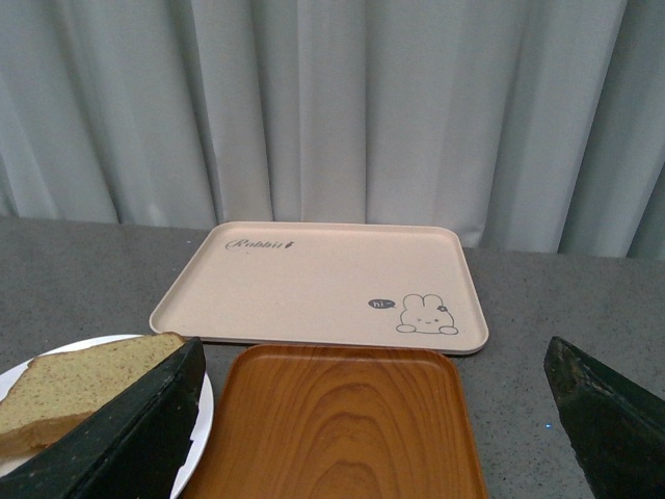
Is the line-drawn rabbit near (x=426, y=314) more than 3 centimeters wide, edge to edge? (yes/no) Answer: Yes.
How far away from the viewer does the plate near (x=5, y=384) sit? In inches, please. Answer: 14.4
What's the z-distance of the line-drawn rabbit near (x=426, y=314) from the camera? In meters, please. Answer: 0.486
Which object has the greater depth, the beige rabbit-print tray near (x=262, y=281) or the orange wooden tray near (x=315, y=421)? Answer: beige rabbit-print tray
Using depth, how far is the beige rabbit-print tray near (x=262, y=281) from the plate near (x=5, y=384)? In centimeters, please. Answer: 28.3
